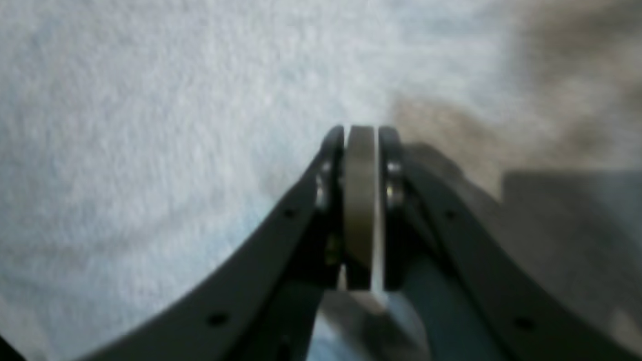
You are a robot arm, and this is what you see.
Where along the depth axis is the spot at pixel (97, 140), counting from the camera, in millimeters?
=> The camera is 231mm from the spot at pixel (97, 140).
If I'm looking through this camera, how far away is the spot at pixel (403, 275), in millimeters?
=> About 93mm.
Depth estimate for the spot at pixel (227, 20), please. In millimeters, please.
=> About 168mm.
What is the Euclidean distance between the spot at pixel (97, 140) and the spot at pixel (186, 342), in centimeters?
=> It comes to 21.0cm.
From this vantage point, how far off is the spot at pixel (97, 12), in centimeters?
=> The spot at pixel (97, 12) sits about 21.5cm away.
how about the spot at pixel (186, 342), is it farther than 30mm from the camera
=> yes
